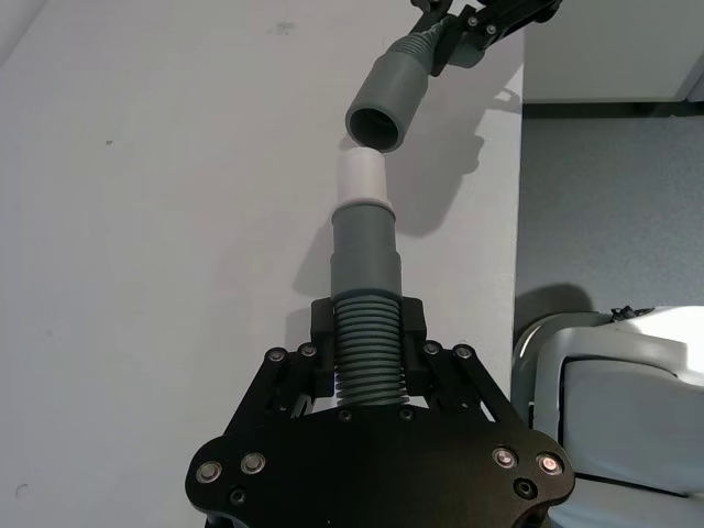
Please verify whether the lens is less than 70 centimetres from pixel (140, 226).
yep
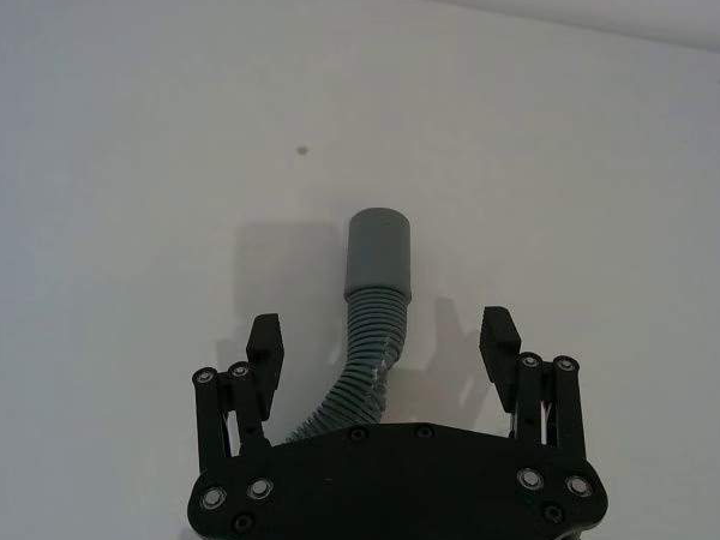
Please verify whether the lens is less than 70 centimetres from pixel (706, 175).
yep
